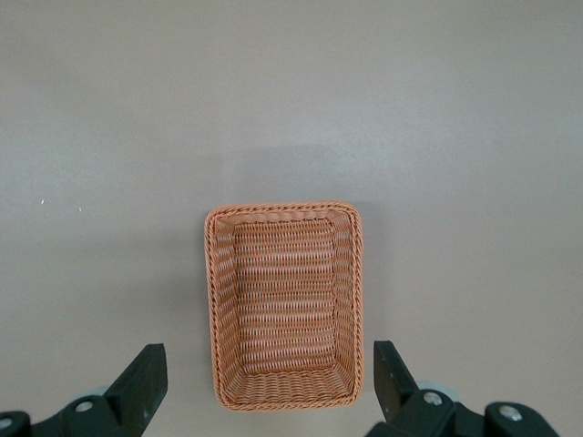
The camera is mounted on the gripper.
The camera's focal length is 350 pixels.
Would the basket go between two walls 100 mm apart? Answer: no
